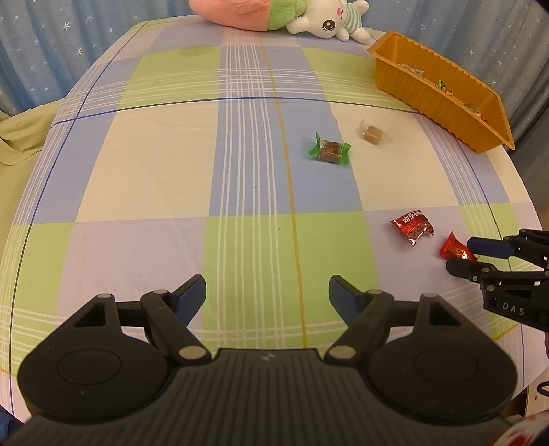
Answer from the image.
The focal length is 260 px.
Find which of the point at (204, 88) and the point at (226, 293) lies farther from the camera. Answer: I'd go with the point at (204, 88).
Tell me the distance from the viewpoint to the point at (478, 288). Answer: Maybe 0.206 m.
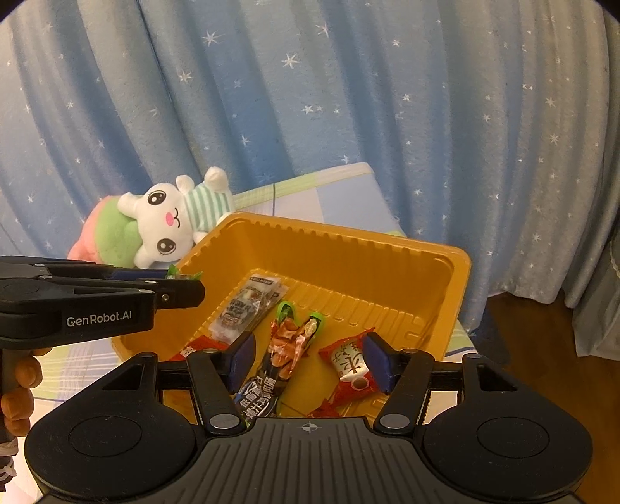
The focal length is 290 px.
Find which of the point at (272, 289) and the point at (198, 59) lies farther from the camera. Answer: I'd go with the point at (198, 59).
Tell me the distance from the viewpoint to the point at (546, 355). Answer: Maybe 0.805 m.
